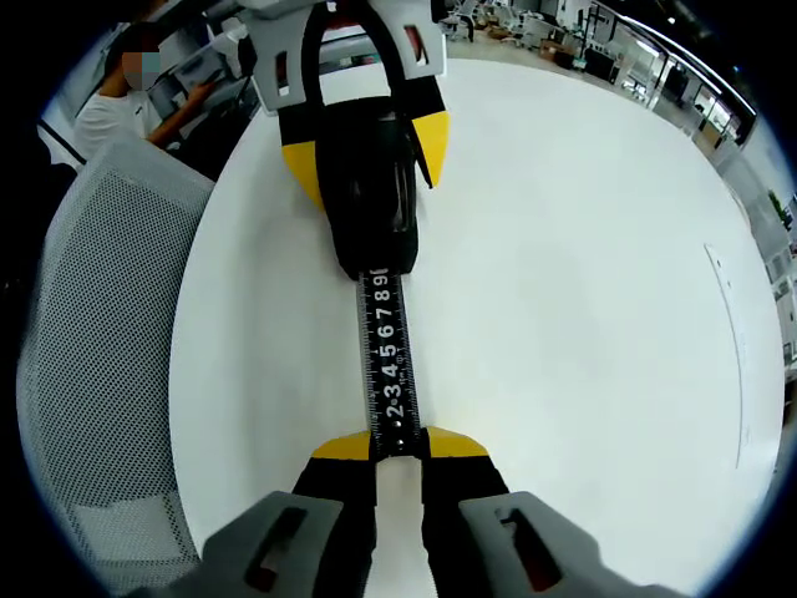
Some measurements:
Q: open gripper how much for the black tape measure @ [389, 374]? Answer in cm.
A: 2.4 cm
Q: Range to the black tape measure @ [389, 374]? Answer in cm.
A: 12.5 cm
